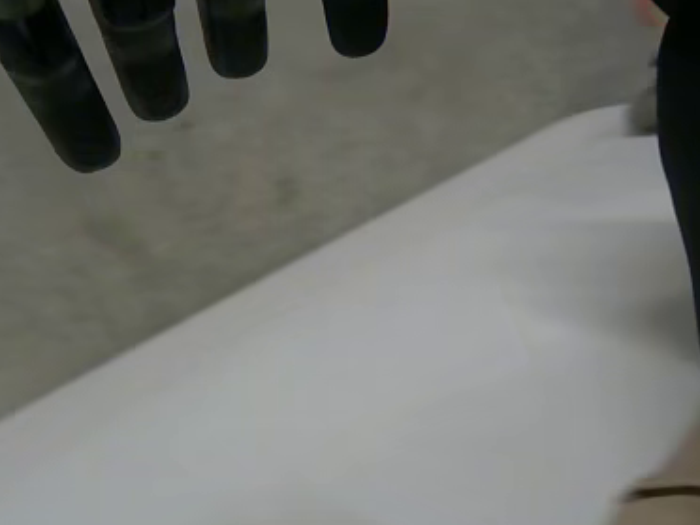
camera depth of the spot at pixel (403, 8) ... 0.86 meters
camera depth of the spot at pixel (522, 209) ... 0.64 meters
camera depth of the spot at pixel (644, 149) ... 0.70 meters
camera depth of the spot at pixel (467, 81) ... 0.93 meters
